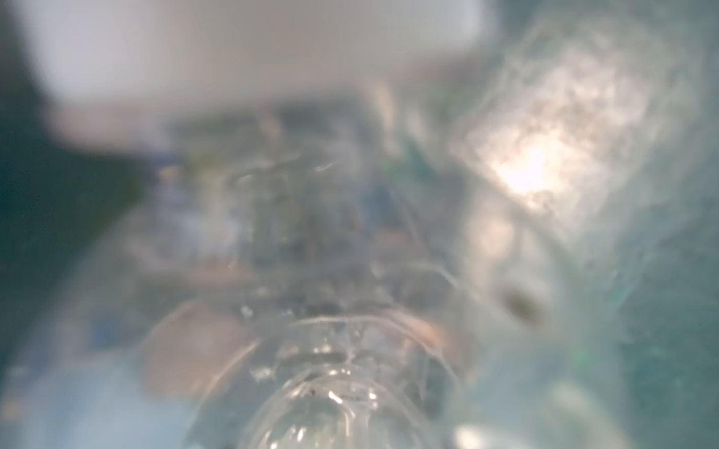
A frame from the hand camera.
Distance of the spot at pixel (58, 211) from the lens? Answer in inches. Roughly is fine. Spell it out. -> three inches
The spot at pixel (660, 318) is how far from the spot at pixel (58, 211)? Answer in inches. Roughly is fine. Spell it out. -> five inches
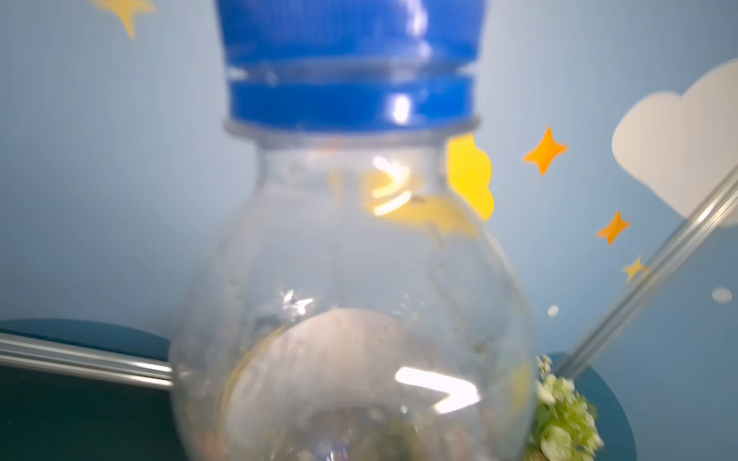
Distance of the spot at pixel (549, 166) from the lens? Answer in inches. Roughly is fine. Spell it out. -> twenty-one inches
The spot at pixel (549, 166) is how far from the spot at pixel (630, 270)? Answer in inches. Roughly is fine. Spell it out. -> fourteen inches
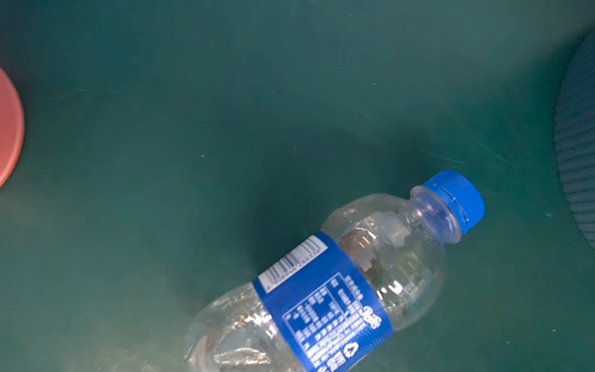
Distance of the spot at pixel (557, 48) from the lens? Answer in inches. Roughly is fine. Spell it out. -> ten inches
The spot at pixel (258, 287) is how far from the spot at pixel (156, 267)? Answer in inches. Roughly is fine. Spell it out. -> three inches
